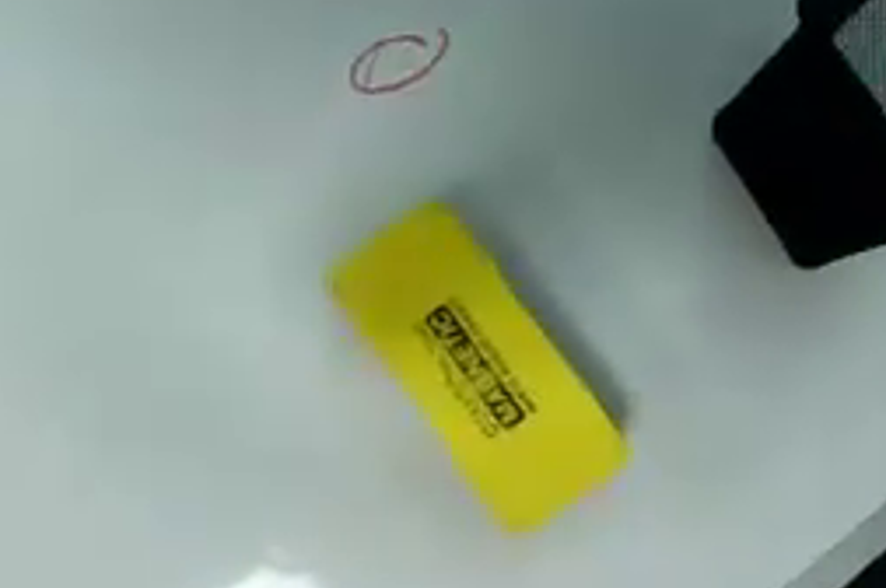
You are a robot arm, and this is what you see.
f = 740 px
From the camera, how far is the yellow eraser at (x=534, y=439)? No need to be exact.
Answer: The camera is 23cm from the yellow eraser at (x=534, y=439).
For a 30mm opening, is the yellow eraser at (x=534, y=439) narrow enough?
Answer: Nope
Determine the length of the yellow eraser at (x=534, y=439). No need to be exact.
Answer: Roughly 11cm.
